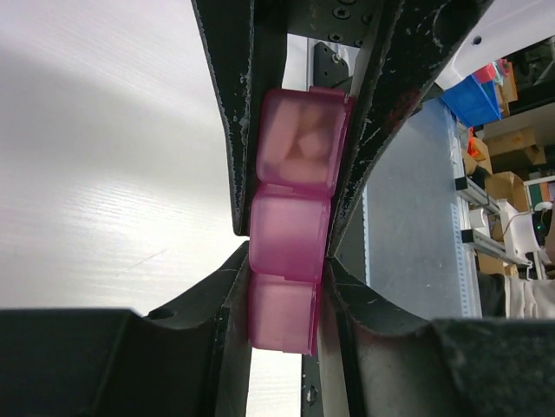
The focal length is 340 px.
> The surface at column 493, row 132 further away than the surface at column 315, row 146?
Yep
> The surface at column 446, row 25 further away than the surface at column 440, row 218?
Nope
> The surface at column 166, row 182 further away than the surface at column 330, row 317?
Yep
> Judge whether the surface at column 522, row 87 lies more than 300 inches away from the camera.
Nope
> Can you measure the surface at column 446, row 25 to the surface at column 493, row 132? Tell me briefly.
roughly 175.1 inches
